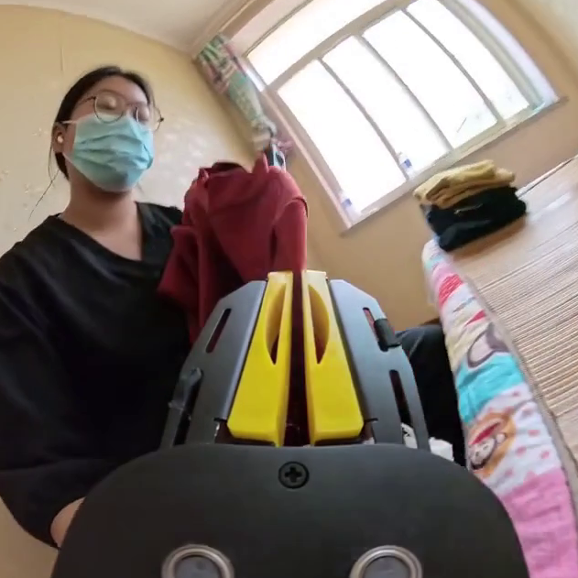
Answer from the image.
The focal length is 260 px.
the surface at (428, 77) camera distance (feet): 4.6
depth reading for the surface at (413, 152) (feet): 5.4
farther from lens, the surface at (458, 154) or the surface at (218, 498): surface at (458, 154)
farther target (the surface at (454, 74), the surface at (328, 63)): surface at (328, 63)
line length the surface at (413, 152) to the surface at (218, 498) (feet): 7.1
range to the surface at (214, 152) (feet): 5.5
